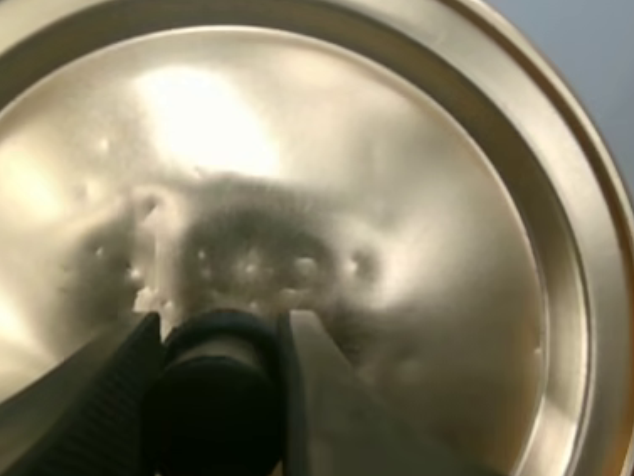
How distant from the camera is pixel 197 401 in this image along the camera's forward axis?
113 mm

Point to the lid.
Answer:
(414, 194)

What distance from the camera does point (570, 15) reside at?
0.353 metres

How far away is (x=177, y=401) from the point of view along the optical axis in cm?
11.3

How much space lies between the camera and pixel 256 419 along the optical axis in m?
0.114
